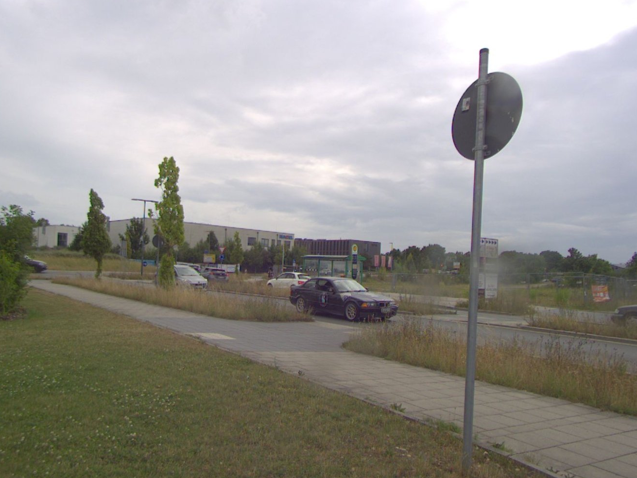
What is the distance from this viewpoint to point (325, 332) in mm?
11409

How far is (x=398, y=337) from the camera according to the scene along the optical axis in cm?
921

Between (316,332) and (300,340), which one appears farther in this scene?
(316,332)

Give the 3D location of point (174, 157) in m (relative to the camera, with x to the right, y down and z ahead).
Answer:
(-6.42, -3.45, 20.78)

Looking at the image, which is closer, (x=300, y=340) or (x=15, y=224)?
(x=300, y=340)

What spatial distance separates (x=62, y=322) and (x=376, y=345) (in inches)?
246

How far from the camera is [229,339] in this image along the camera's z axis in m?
8.99

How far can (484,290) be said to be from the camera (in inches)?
996

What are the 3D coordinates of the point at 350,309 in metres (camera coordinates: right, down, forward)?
(1.01, 2.21, 15.72)

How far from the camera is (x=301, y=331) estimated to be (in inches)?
444

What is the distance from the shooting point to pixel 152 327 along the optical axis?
9.25 meters

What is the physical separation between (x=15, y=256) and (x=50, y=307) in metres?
1.55

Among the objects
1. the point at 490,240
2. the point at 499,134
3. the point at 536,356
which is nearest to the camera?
the point at 499,134

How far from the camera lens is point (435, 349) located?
8.53m

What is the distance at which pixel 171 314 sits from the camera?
12.6m

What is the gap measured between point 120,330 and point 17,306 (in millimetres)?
5561

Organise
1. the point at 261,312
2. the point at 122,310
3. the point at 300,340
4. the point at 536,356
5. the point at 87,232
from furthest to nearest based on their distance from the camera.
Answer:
1. the point at 87,232
2. the point at 261,312
3. the point at 122,310
4. the point at 300,340
5. the point at 536,356

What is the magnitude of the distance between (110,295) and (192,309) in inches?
244

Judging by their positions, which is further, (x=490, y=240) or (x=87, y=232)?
(x=87, y=232)

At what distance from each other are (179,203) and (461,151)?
18.5 m

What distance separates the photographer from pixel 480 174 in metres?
3.45

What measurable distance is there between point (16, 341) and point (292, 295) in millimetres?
11760

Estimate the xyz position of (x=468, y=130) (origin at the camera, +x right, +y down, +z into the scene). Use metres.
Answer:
(1.10, -0.77, 3.73)
